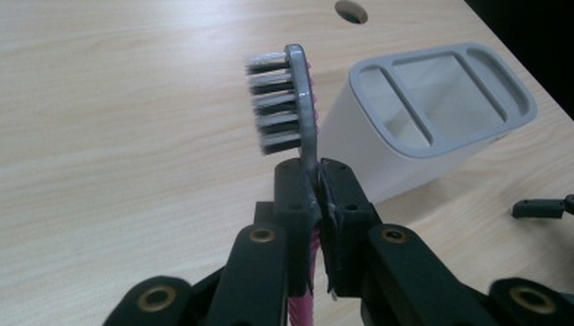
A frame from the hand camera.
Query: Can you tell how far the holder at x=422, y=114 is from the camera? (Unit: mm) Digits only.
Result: 200
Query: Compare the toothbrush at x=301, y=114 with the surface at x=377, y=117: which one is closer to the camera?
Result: toothbrush at x=301, y=114
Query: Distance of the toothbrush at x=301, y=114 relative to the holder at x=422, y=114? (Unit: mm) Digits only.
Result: 137
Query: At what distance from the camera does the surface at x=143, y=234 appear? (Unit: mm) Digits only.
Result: 226
